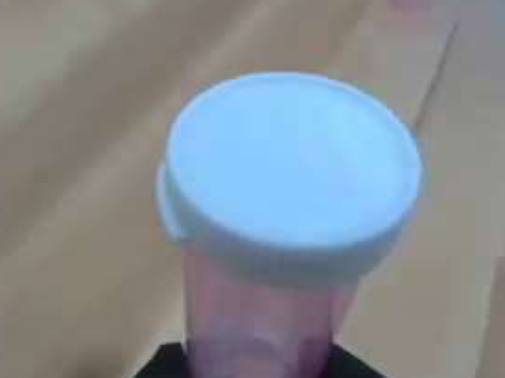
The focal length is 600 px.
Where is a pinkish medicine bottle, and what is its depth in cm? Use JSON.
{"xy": [288, 179], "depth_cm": 6.4}
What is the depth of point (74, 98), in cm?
21.8
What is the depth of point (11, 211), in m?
0.18
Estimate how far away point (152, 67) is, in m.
0.24
